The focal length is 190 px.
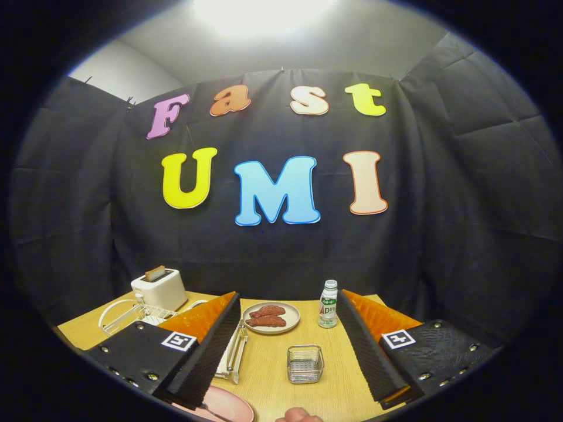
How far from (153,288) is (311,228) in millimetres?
662

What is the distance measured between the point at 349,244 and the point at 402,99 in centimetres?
92.8

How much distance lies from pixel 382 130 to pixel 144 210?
126.6 centimetres

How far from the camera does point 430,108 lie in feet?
1.82

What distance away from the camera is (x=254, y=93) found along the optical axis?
31.90 inches

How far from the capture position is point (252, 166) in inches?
31.21

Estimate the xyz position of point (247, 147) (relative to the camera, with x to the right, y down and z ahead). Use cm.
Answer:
(-15.3, -31.9, 79.9)

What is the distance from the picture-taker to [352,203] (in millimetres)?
748

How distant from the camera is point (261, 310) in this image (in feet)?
2.03

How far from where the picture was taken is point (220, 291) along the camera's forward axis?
79.3cm

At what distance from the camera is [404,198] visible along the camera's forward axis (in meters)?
0.72

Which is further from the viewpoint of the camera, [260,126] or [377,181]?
[260,126]

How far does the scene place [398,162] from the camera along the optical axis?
2.373 feet

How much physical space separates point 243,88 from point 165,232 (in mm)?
945

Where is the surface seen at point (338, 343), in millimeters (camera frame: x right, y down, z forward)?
(161, 444, 416)

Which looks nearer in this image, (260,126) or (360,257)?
(360,257)

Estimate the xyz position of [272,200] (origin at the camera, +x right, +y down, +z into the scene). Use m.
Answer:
(-0.037, -0.048, 0.780)

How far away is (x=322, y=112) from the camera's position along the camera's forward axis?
30.68 inches

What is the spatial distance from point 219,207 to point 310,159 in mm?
449

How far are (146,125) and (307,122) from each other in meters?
0.95
